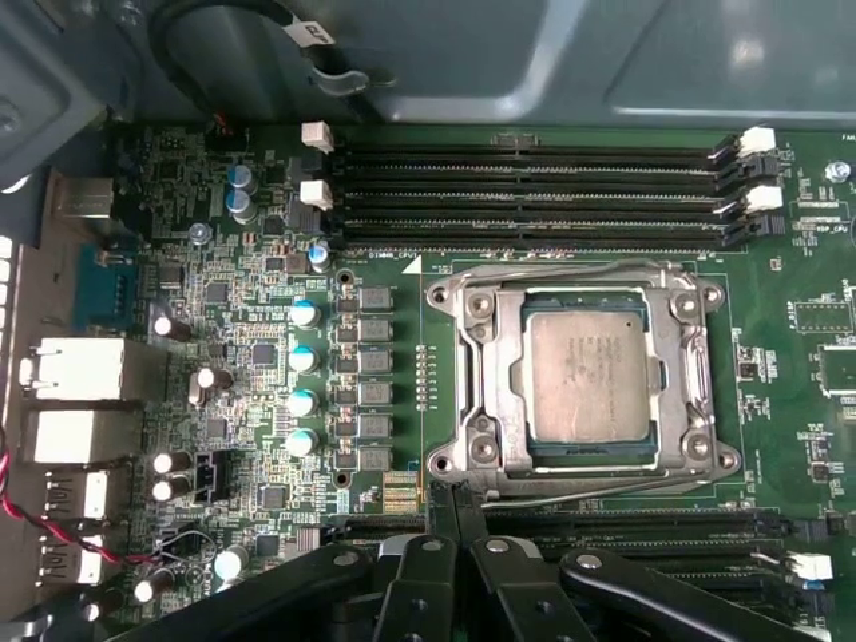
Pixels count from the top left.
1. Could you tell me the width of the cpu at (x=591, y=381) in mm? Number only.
40
